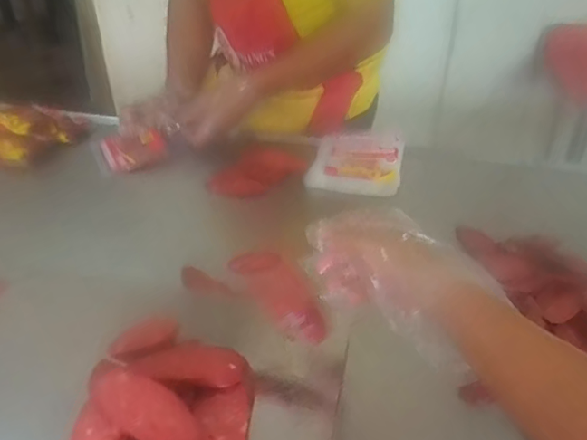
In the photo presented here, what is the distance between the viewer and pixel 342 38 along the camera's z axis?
1.009m

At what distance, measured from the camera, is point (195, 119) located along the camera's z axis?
3.414ft

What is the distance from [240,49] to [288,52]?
10.8 centimetres

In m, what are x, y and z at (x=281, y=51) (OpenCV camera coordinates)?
(-0.024, -0.338, 1.044)

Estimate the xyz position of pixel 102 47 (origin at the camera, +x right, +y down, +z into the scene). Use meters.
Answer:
(-0.867, -0.787, 2.432)

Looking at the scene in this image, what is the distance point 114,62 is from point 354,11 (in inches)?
70.62

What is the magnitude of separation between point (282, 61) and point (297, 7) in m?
0.117

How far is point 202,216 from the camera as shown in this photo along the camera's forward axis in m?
0.867

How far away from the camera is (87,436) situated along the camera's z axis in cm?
38.7

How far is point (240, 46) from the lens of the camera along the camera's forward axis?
107.8 cm

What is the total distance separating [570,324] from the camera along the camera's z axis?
24.47 inches

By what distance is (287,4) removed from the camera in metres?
0.974

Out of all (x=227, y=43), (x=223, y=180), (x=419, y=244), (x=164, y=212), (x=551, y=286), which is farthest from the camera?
(x=227, y=43)

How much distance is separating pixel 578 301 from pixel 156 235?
1.975 ft

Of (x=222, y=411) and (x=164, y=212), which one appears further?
(x=164, y=212)

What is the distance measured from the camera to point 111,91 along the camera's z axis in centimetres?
251.9

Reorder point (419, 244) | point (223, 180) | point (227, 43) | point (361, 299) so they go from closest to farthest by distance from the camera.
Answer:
point (419, 244) < point (361, 299) < point (223, 180) < point (227, 43)

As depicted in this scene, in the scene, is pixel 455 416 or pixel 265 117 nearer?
pixel 455 416

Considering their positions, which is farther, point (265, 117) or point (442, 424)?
point (265, 117)

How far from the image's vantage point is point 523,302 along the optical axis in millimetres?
643

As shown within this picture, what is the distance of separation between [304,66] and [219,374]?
78.4cm

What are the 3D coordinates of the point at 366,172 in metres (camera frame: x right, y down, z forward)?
(0.140, -0.091, 0.988)

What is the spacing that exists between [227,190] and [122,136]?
10.77 inches
